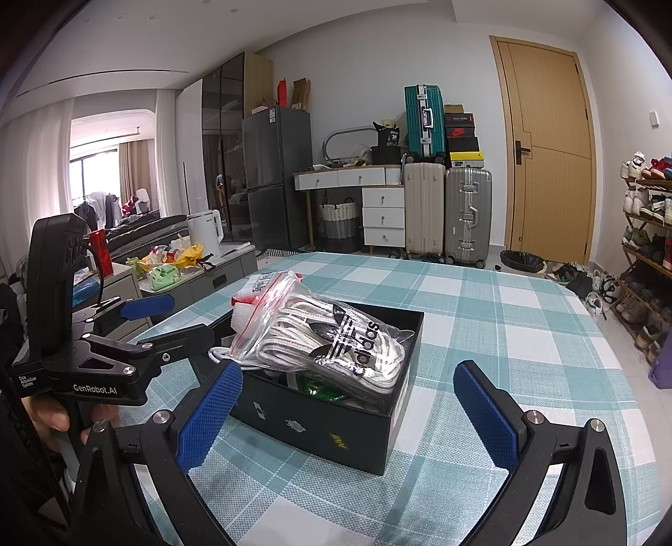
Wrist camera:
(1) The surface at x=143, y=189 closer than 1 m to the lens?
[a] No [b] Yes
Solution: [a] No
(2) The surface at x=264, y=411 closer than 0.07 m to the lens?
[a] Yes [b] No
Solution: [b] No
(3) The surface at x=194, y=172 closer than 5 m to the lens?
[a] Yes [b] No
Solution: [a] Yes
